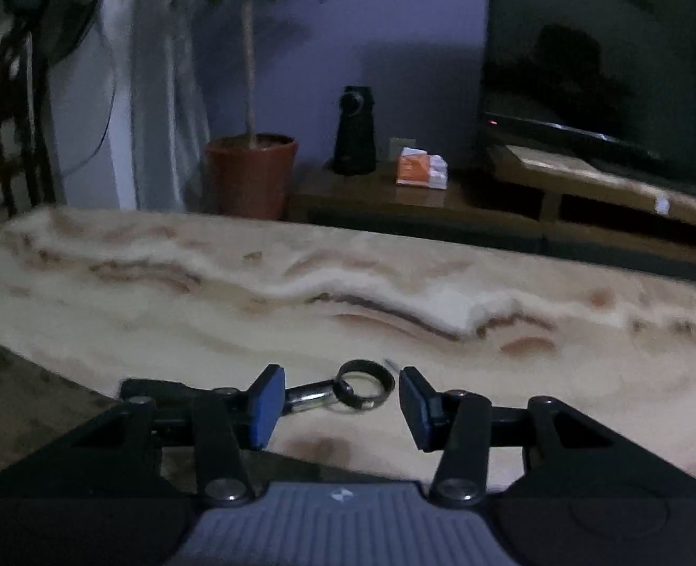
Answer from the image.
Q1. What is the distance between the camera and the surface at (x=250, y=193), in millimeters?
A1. About 950 millimeters

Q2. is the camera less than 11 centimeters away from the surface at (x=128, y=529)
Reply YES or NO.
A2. YES

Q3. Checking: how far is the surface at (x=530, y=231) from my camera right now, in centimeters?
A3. About 85.5 centimeters

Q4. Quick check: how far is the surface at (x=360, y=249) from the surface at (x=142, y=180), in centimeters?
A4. About 97.0 centimeters

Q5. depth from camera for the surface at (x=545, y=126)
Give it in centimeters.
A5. About 87.7 centimeters

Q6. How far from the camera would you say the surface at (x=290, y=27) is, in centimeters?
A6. About 113.1 centimeters

